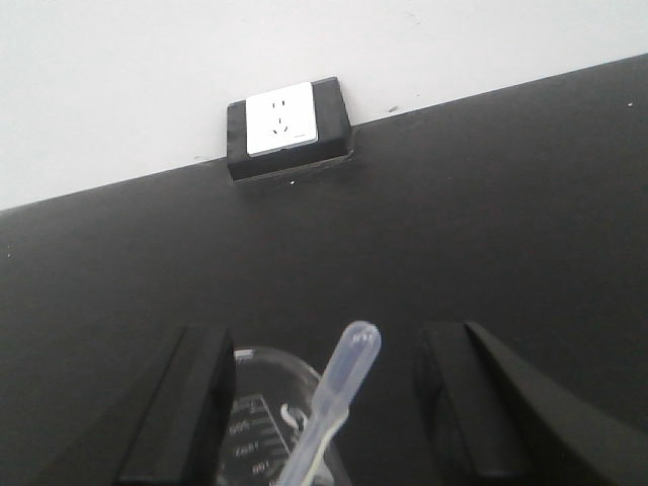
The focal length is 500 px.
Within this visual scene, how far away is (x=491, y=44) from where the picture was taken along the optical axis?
1.889 feet

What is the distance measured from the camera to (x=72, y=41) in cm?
60.7

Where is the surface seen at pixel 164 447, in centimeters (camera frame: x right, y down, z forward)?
(-2.4, 3.4, 7.7)

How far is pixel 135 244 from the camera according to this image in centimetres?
53.4

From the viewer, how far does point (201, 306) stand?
15.81 inches

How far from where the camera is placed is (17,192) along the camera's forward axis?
0.731 meters

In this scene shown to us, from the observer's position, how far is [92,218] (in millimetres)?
632

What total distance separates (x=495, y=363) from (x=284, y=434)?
0.438 feet

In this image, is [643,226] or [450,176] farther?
[450,176]

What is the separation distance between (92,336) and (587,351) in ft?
1.170

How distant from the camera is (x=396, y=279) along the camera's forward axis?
1.182 ft

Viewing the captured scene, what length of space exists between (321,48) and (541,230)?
352mm

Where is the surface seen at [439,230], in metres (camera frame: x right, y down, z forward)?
(0.093, 0.002, 0.396)

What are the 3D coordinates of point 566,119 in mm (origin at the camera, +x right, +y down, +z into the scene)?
(238, -105, 492)

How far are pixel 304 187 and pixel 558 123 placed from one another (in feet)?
0.852

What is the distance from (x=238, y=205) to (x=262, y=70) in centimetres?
18.2

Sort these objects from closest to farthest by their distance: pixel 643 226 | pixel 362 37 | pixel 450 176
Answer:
pixel 643 226 < pixel 450 176 < pixel 362 37

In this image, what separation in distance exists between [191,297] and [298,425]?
0.244 metres

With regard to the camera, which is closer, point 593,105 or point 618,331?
point 618,331

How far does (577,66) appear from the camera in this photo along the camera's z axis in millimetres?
583

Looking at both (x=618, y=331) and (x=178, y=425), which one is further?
(x=618, y=331)

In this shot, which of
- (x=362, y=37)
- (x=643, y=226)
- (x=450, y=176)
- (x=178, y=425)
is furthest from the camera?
(x=362, y=37)

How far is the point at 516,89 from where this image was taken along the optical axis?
589mm
